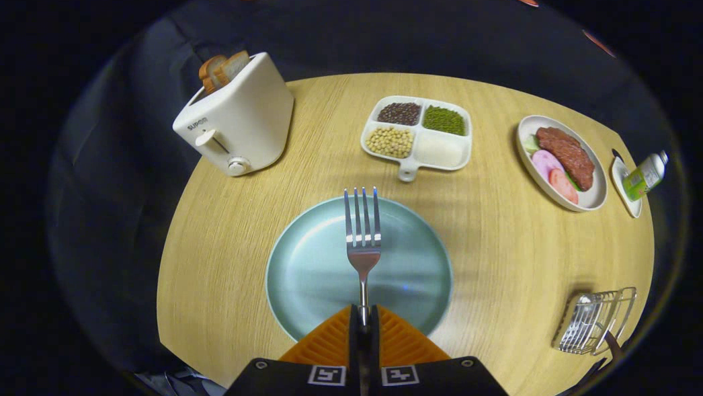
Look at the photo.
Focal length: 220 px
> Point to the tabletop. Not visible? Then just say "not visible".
(501, 251)
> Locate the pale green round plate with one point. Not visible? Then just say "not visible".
(306, 271)
